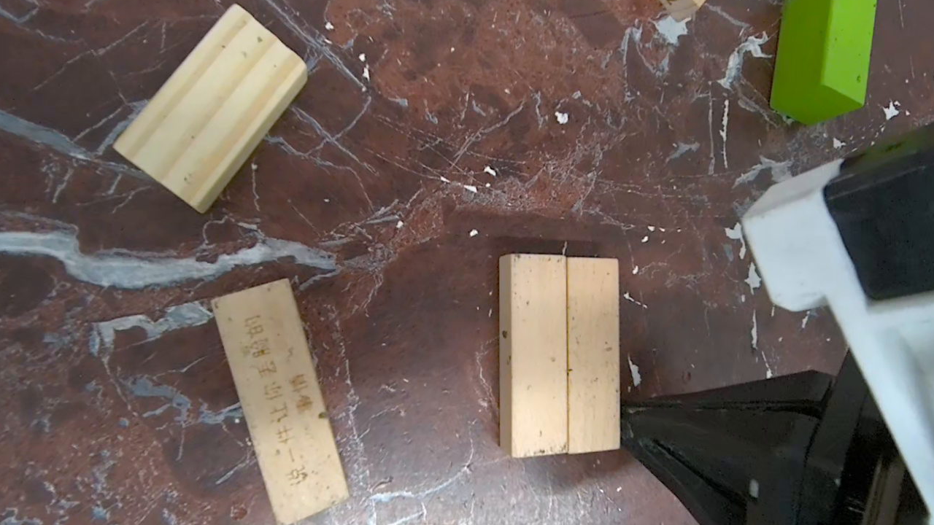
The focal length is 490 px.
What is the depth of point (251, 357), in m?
0.165
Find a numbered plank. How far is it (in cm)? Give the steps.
Location: (259, 315)
Endpoints: (249, 289), (314, 513)
Size in pixels = sqrt((314 - 249)^2 + (513 - 289)^2) = 233 px
Real size ≈ 7.5 cm
Depth = focal length * real size / size in pixels = 490 * 7.5 / 233 = 15.8 cm
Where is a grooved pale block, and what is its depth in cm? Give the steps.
Location: (201, 127)
Endpoints: (157, 180), (276, 37)
Size in pixels = sqrt((276 - 157)^2 + (180 - 37)^2) = 186 px
Real size ≈ 6.0 cm
Depth = focal length * real size / size in pixels = 490 * 6.0 / 186 = 15.8 cm
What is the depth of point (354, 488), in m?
0.188
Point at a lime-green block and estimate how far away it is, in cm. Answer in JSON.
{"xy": [828, 14], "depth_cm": 23.7}
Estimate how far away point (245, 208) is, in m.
0.179
